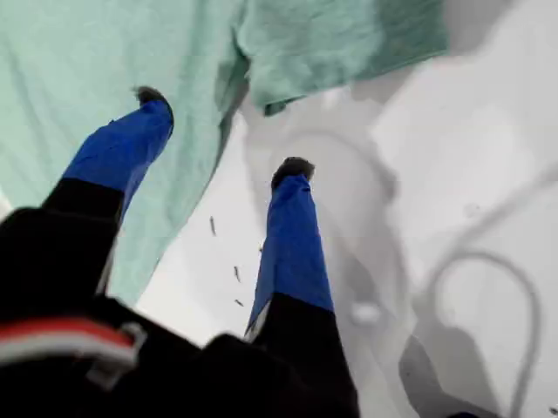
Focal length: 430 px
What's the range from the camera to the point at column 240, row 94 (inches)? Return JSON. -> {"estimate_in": 8.6}
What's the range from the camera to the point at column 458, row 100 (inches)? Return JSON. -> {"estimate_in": 6.6}
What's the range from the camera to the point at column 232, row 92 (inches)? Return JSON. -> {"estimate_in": 8.6}
